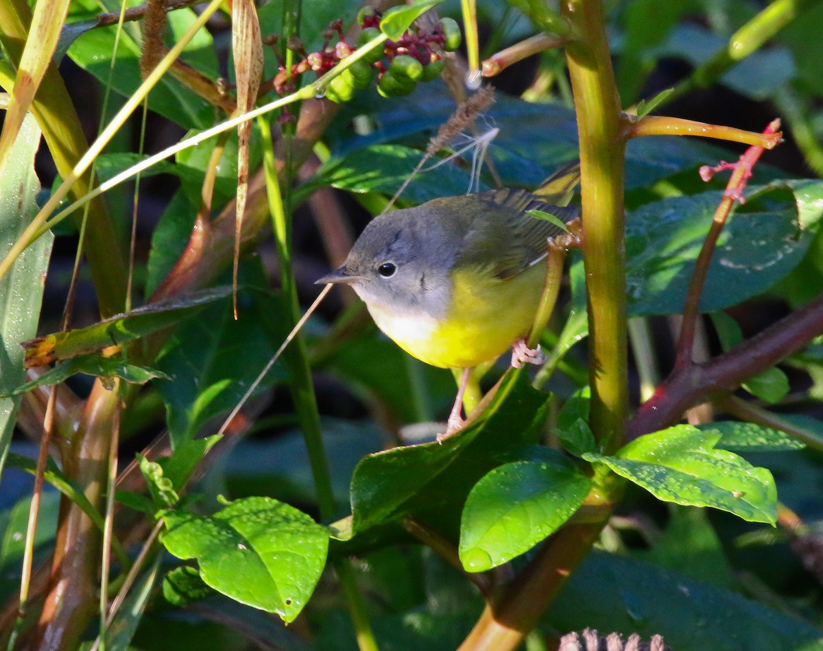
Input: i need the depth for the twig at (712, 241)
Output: 13.3in or so.
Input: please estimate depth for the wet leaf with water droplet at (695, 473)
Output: Close to 12.6in.
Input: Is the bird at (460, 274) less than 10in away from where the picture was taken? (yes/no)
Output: No
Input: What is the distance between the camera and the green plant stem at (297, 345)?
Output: Around 15.2in.
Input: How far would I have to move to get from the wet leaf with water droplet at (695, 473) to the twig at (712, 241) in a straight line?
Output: The distance is about 2.3in.
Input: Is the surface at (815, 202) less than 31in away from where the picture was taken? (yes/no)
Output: Yes
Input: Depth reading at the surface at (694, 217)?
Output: I'd estimate 16.4in.
